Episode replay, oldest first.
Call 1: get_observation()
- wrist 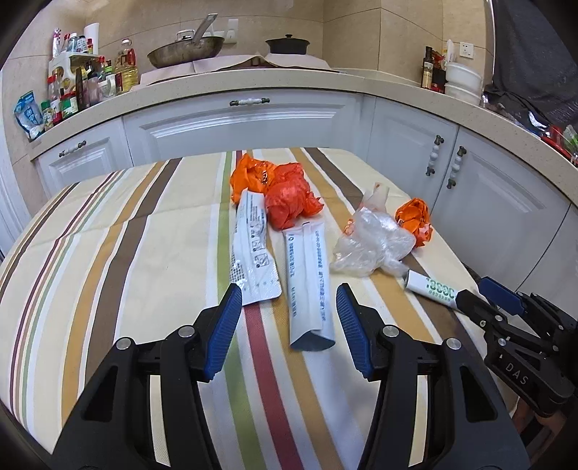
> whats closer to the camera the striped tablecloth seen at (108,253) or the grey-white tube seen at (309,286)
grey-white tube
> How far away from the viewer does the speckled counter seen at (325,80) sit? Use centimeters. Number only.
57.6
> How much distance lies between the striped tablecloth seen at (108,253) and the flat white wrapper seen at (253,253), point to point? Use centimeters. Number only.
18.0
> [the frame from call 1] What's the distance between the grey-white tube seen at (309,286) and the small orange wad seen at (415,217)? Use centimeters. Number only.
14.3
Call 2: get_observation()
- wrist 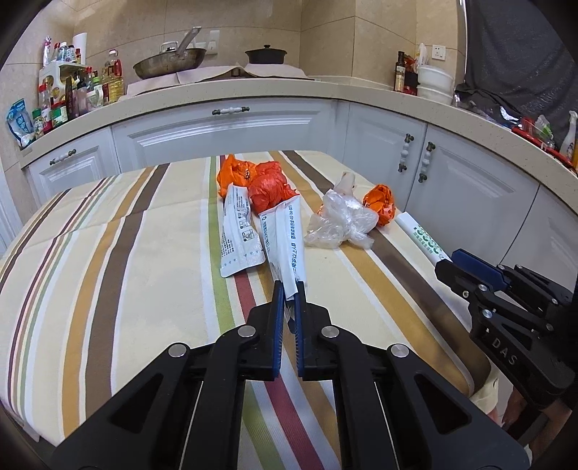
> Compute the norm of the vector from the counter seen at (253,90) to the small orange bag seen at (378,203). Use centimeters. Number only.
57.0
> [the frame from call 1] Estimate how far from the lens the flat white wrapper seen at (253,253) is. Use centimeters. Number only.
16.9
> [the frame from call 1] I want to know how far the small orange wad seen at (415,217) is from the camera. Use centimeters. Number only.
20.5
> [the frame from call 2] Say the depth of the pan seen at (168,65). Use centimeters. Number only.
54.6
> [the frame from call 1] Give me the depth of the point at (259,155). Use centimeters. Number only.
40.3
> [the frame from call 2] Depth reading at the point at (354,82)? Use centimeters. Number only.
76.7
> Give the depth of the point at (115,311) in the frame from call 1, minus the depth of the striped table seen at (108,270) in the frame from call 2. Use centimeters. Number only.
-3.7
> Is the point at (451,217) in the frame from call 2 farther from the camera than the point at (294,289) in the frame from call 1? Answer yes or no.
yes
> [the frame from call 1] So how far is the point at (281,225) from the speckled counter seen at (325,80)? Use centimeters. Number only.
60.5
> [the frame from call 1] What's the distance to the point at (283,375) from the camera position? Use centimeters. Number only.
12.0
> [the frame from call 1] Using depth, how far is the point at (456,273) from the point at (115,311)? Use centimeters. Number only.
32.9
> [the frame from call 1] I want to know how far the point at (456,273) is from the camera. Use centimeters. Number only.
18.4
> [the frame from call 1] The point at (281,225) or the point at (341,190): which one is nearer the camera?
point at (281,225)
